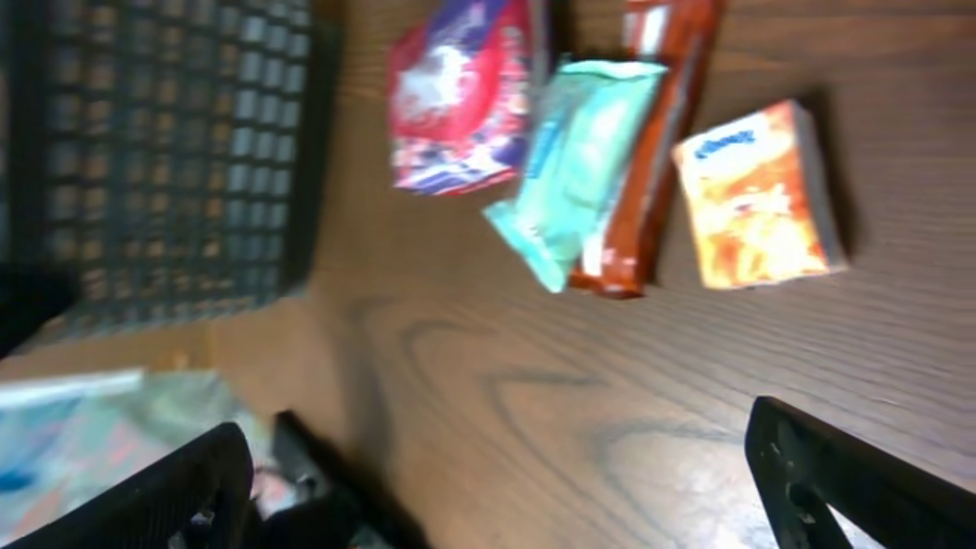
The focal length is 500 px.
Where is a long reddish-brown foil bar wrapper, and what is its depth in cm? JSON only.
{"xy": [632, 238], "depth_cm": 26.1}
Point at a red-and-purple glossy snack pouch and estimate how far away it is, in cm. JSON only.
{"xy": [462, 60], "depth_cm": 30.1}
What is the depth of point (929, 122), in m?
0.194
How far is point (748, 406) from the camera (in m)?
0.241
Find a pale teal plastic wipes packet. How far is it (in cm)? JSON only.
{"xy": [598, 98], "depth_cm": 25.3}
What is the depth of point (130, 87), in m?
0.408
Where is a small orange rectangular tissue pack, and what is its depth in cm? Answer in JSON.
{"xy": [751, 168], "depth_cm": 21.1}
